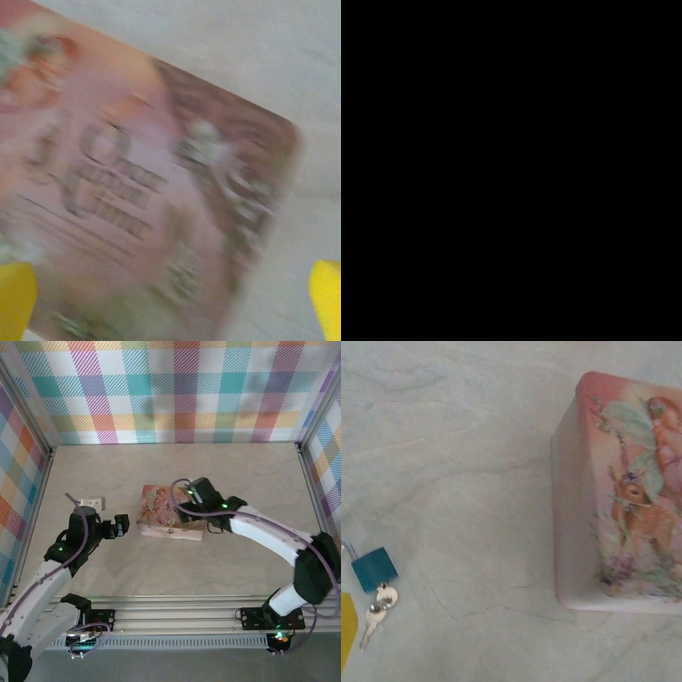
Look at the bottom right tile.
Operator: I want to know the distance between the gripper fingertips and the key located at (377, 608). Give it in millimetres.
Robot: 177 millimetres
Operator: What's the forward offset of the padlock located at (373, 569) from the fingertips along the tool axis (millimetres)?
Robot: 115 millimetres
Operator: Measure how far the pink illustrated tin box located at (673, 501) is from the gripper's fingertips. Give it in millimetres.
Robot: 172 millimetres
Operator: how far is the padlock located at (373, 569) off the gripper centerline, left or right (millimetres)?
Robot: 103 millimetres left
